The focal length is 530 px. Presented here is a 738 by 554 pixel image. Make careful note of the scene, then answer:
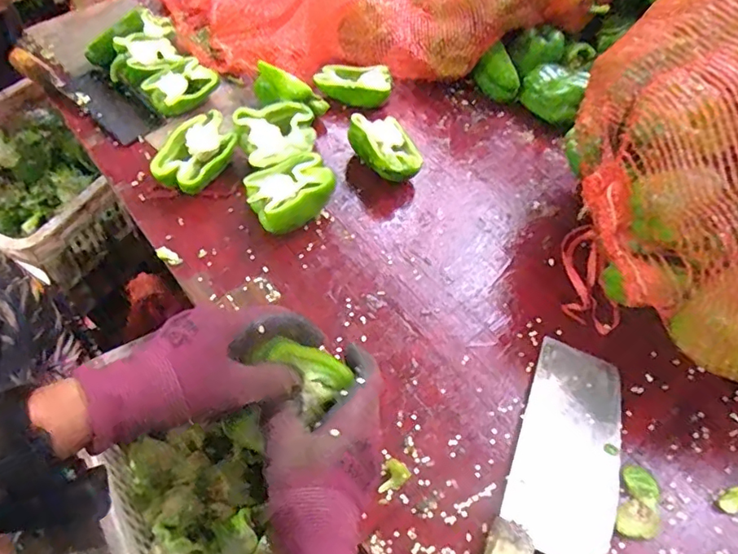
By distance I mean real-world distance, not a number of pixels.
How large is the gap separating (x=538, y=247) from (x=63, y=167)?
0.883 metres

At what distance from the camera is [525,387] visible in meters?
0.524

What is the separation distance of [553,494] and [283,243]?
1.211 feet

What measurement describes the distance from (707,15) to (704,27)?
1.4cm

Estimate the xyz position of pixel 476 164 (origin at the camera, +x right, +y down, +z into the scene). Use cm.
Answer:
(14.0, -15.0, 73.1)

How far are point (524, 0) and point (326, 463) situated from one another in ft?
2.222

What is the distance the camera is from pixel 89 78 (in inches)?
33.44

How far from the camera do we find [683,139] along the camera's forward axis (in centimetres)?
45.3

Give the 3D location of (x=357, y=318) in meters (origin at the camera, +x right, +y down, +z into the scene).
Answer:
(-0.014, 0.044, 0.552)

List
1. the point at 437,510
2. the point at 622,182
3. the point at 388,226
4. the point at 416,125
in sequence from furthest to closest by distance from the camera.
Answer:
the point at 416,125
the point at 388,226
the point at 622,182
the point at 437,510

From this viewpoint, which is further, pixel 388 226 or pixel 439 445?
pixel 388 226

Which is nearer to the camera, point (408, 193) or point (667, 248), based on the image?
point (667, 248)

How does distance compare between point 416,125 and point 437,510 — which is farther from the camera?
point 416,125

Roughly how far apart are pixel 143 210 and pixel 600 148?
0.516 meters

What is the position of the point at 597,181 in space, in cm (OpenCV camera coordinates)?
(21.9, -9.2, 54.1)

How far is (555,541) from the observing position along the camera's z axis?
442 mm

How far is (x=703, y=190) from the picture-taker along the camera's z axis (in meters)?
0.455

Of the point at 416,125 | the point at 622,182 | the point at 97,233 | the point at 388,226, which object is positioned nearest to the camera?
the point at 622,182

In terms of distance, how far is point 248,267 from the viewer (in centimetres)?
58.5

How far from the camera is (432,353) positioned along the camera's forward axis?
53.5cm

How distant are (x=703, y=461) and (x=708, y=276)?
17.4 cm

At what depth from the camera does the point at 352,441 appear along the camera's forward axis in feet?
1.088

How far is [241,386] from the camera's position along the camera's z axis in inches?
12.76
